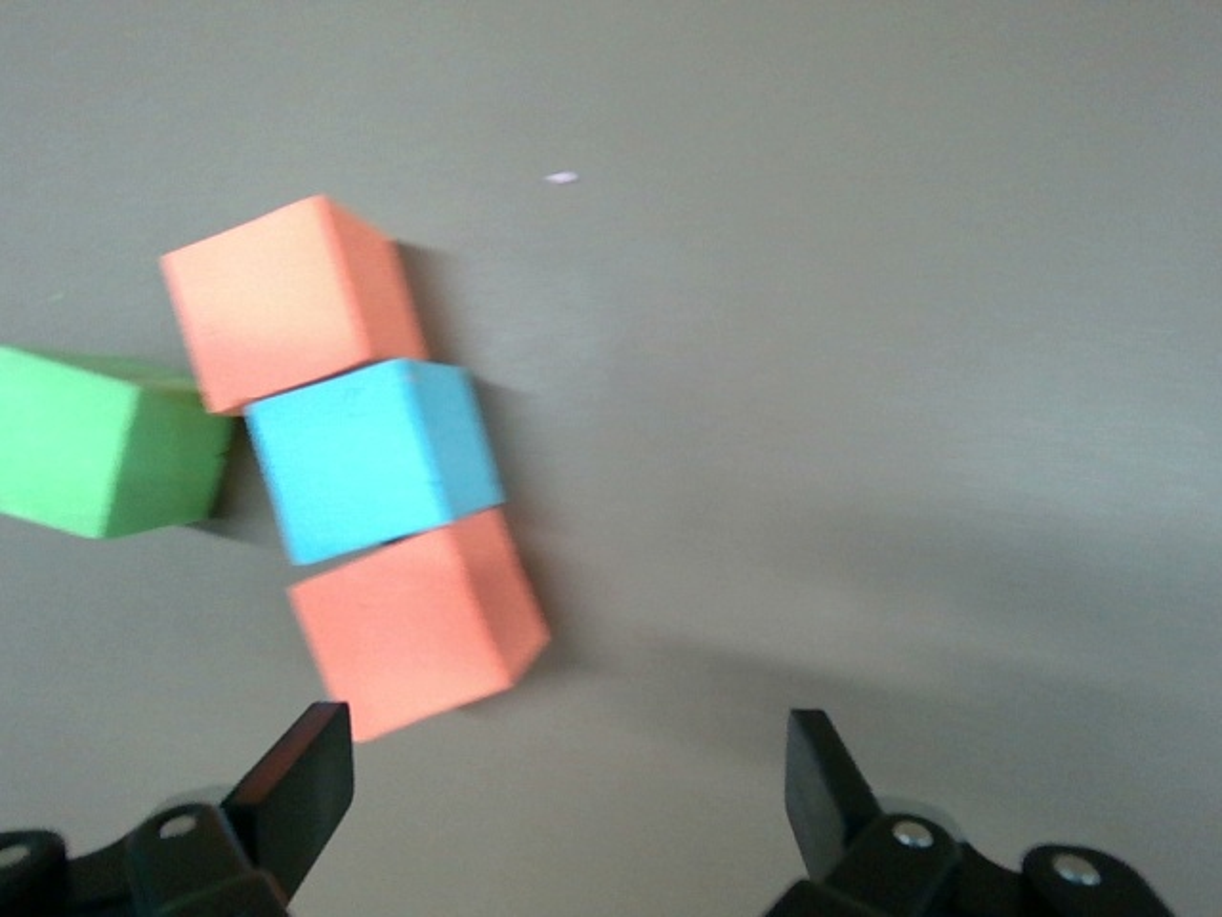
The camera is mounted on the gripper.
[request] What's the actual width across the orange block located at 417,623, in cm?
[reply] 6.0 centimeters.
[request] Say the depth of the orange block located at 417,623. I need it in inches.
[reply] 10.0 inches.
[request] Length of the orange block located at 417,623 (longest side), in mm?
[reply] 84 millimeters.
